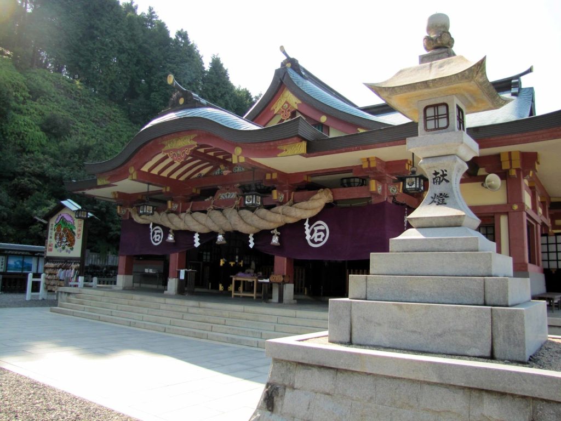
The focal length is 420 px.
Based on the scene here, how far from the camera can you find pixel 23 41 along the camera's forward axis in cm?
3341

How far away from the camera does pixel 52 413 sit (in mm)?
4242

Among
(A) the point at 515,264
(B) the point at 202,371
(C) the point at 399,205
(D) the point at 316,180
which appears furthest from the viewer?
(D) the point at 316,180

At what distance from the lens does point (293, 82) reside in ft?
43.8

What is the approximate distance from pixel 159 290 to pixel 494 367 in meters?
13.4

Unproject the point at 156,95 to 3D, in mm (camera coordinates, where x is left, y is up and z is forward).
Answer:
(11266, 10467, 38094)

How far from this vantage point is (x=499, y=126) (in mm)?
7398

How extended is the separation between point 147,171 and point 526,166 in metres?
9.59

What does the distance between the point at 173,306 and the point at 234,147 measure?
445cm

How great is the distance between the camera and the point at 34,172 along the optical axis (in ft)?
82.4

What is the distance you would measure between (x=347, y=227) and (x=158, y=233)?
22.0ft

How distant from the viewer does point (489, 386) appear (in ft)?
9.27

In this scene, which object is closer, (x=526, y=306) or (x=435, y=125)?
(x=526, y=306)

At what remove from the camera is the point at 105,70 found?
37.6 meters

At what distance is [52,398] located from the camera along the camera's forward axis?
4.70m

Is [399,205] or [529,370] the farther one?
[399,205]

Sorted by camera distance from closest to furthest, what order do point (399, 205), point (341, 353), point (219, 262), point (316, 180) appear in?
point (341, 353)
point (399, 205)
point (316, 180)
point (219, 262)

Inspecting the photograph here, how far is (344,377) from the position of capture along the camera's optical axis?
11.4ft

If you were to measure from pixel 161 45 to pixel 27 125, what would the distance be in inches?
735

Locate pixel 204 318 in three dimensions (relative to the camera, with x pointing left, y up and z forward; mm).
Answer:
(1771, -2526, 9750)

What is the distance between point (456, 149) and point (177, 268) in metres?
10.0

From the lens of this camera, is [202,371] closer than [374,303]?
No

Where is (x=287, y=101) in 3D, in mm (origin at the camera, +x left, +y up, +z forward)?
(-227, 3600, 13828)
